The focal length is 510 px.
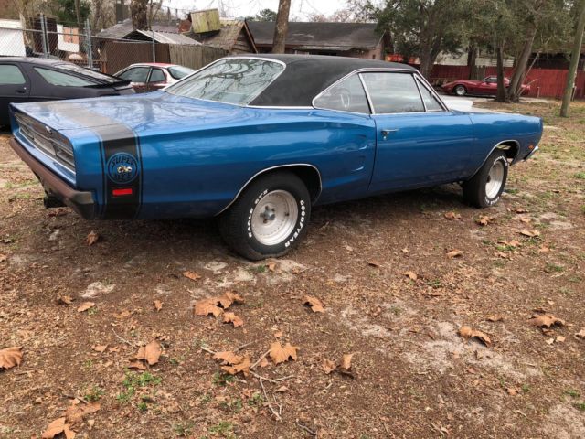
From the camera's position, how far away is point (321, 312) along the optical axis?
3418 millimetres

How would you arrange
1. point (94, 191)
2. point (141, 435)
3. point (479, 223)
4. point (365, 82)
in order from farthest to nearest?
point (479, 223)
point (365, 82)
point (94, 191)
point (141, 435)

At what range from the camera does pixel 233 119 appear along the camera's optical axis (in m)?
3.57

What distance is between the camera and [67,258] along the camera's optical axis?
3873mm

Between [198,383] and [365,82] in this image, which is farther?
[365,82]

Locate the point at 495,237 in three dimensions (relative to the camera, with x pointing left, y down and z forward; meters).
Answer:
(-2.01, 0.18, 5.09)

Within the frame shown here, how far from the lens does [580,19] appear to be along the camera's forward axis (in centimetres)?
1563

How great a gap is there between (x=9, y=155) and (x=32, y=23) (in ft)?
101

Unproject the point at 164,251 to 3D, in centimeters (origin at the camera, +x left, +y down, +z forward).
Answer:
(101, 25, 408)

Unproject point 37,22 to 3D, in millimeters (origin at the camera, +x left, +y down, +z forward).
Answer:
(14285, -11054, 28891)

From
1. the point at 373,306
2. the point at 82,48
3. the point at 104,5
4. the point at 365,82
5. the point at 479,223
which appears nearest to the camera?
the point at 373,306

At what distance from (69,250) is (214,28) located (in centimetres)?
2555

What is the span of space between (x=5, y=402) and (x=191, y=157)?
5.49ft

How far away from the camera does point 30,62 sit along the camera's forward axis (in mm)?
8430

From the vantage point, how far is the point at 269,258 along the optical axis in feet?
13.4

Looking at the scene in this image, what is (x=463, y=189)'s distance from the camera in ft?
19.3

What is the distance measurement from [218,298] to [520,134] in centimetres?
425

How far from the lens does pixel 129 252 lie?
13.2 ft

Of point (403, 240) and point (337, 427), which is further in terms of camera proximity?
point (403, 240)

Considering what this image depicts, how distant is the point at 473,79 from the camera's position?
38.0m

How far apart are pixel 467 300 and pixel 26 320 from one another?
9.64 feet

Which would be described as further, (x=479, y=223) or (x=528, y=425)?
(x=479, y=223)

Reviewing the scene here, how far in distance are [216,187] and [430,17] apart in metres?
24.9
